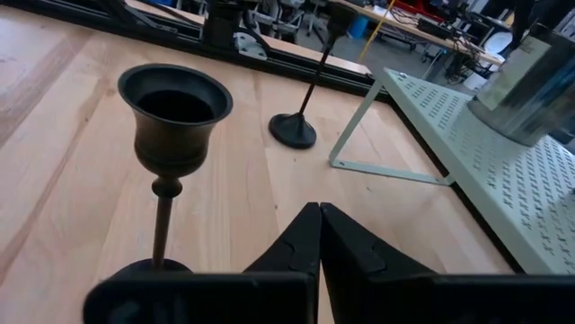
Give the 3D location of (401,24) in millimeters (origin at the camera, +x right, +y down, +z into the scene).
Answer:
(784, -987, 2045)

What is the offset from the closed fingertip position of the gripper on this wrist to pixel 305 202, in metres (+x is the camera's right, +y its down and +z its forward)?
(0.006, 0.022, 0.205)

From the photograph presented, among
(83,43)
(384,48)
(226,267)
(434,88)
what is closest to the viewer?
(226,267)

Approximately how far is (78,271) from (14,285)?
0.031 m

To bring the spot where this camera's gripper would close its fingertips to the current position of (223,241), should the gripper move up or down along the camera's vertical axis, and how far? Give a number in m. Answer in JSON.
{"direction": "down", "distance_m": 0.046}

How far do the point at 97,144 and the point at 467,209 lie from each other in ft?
1.544

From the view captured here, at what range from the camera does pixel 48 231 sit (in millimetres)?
202

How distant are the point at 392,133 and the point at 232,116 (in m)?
0.287

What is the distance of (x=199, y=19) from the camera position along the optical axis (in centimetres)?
54.9

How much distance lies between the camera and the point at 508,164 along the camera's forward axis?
0.231 meters

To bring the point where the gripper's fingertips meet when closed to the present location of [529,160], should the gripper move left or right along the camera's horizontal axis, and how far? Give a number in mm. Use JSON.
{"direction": "right", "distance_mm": 201}

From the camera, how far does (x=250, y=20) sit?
1.737ft

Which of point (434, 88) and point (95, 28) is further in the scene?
point (95, 28)

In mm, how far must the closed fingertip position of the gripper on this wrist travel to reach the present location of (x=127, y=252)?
171

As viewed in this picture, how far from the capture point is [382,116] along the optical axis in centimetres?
55.1

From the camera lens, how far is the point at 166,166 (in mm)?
93

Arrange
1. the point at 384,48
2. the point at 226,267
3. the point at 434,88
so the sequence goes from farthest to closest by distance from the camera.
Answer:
the point at 384,48 → the point at 434,88 → the point at 226,267

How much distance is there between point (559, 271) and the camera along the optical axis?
144 millimetres

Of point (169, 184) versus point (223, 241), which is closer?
point (169, 184)

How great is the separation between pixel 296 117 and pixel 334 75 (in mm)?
239

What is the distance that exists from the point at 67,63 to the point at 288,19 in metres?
1.919

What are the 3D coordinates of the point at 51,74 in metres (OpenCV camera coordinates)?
(-0.263, -0.100, 0.318)

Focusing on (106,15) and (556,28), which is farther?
(106,15)

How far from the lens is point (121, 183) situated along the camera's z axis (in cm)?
25.1

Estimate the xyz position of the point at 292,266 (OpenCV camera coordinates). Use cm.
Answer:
(0.0, 2.1, 6.1)

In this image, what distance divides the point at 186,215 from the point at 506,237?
9.03 inches

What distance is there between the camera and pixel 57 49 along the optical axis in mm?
351
